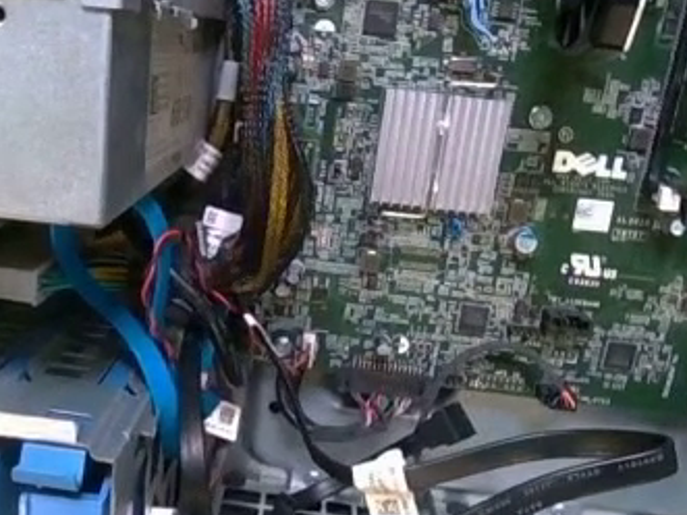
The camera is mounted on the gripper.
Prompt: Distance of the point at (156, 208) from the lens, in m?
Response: 0.228 m or so.

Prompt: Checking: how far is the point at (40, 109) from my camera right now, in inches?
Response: 6.3 in from the camera.

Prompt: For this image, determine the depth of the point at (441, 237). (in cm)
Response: Somewhere near 31.7 cm.

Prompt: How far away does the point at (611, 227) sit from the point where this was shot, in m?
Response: I'd estimate 0.317 m.

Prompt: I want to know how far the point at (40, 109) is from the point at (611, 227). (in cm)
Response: About 22.3 cm.

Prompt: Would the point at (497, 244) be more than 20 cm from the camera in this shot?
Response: Yes.

